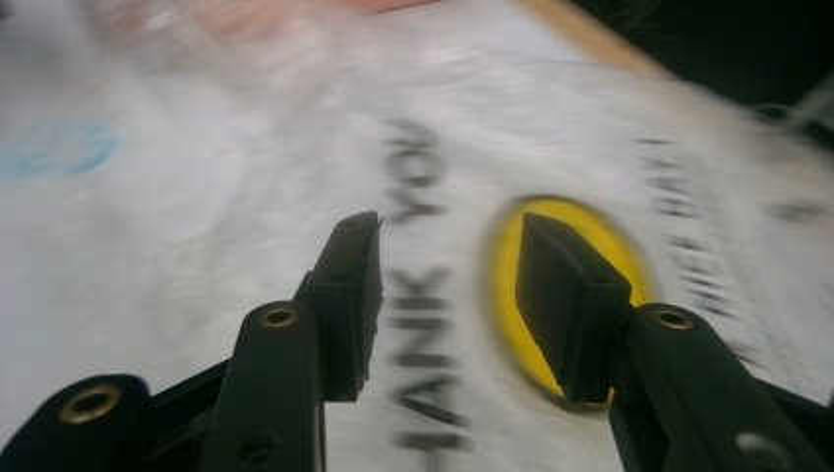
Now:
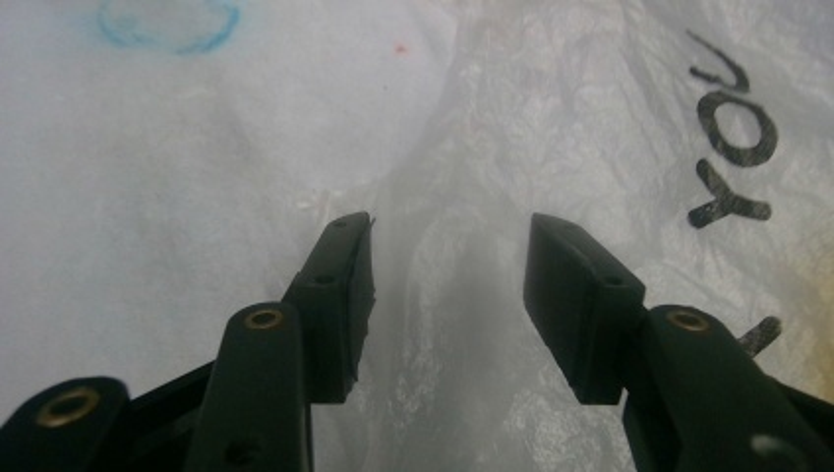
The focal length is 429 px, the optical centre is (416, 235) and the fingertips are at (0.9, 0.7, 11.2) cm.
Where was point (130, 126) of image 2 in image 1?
[38, 220]
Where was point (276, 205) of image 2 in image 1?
[141, 258]
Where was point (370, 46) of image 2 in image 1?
[202, 153]
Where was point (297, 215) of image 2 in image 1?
[157, 262]
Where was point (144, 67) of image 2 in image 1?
[46, 183]
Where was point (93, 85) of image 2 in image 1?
[11, 198]
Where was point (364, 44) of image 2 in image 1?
[198, 152]
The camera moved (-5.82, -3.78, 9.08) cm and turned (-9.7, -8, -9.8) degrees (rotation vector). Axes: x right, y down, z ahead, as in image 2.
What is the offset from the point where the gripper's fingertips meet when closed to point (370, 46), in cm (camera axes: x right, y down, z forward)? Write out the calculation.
Same point in image 1: (202, 153)
Lens distortion: small
Corrected for the turn = (202, 153) rotated by (9.7, 8, 9.8) degrees = (286, 51)
Disparity in x = 286 - 370 = -84 px
Pixels from centre = 286 - 416 = -130 px
Depth = (focal length × move right - pixels from centre × move ahead) / disparity = (429 × (-5.82) - (-130) × 9.08) / (-84) = (-2496.78 - (-1180.4)) / (-84) = -1316.38 / (-84) = 15.7 cm
Right of the camera = (x - centre x) × depth / focal length = (370 - 416) × 15.7 / 429 = -1.7 cm
Down from the camera = (y - centre y) × depth / focal length = (46 - 235) × 15.7 / 429 = -6.9 cm
Offset = (right, down, depth) - fingertips = (-1.7, -6.9, 15.7) - (0.9, 0.7, 11.2) = (-2.6, -7.6, 4.5) cm
Between the fingers? no
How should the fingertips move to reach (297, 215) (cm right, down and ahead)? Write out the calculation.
Same point in image 1: (157, 262)
Lens distortion: small
Corrected for the turn = (157, 262) rotated by (9.7, 8, 9.8) degrees = (235, 153)
Disparity in x = 235 - 297 = -62 px
Pixels from centre = 235 - 416 = -181 px
Depth = (focal length × move right - pixels from centre × move ahead) / disparity = (429 × (-5.82) - (-181) × 9.08) / (-62) = (-2496.78 - (-1643.48)) / (-62) = -853.3 / (-62) = 13.8 cm
Right of the camera = (x - centre x) × depth / focal length = (297 - 416) × 13.8 / 429 = -3.8 cm
Down from the camera = (y - centre y) × depth / focal length = (215 - 235) × 13.8 / 429 = -0.6 cm
Offset = (right, down, depth) - fingertips = (-3.8, -0.6, 13.8) - (0.9, 0.7, 11.2) = (-4.7, -1.3, 2.6) cm
Between the fingers? no
